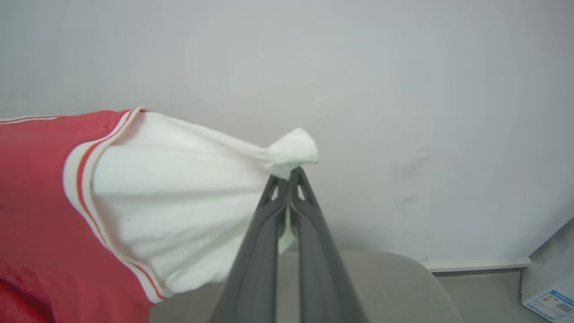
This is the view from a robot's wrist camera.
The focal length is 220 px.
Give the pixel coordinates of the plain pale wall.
358,90
